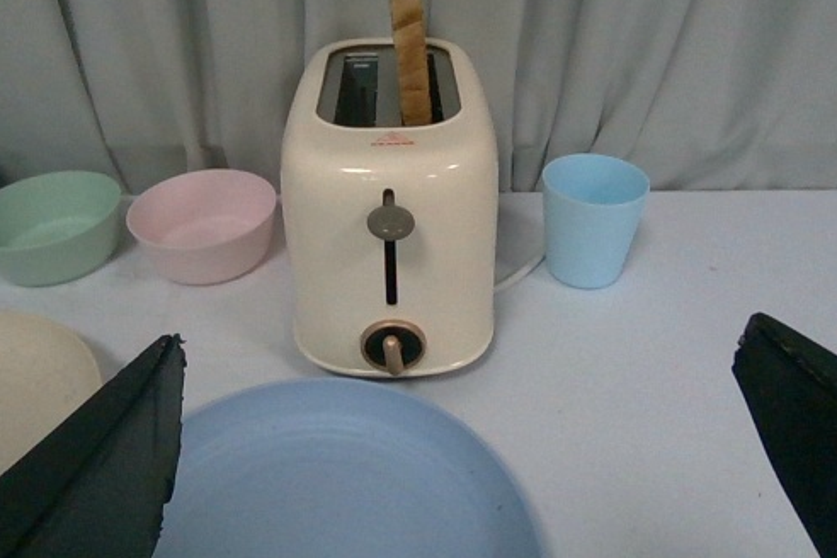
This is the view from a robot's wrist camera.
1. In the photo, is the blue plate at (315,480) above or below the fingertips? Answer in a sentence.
In the photo, the blue plate at (315,480) is below the fingertips.
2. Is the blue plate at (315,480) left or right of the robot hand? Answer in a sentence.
To grasp the blue plate at (315,480), the jaws have to slide left.
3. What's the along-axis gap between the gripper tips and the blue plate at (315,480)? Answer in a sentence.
The forward distance from the fingertips along the gripper's pointing direction to the blue plate at (315,480) is 0.160m.
